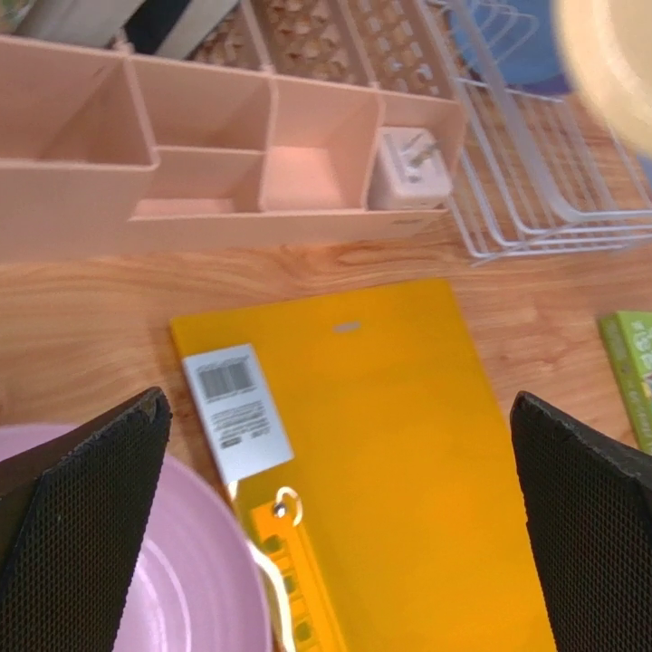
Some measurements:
Moving the pink plate at (197, 612) toward the book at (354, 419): is that a move to the left or to the right in this view?
[A] right [B] left
A
Which horizontal direction in the frame should the gripper slide to get away from the barcode label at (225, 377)?
[A] right [B] left
A
relative to the book, is the pink plate at (197, 612) down or up in the photo
[A] up [B] down
B
When the barcode label is moved to the pink plate at (197, 612), is the motion up or down in the image?
[A] up [B] down
B
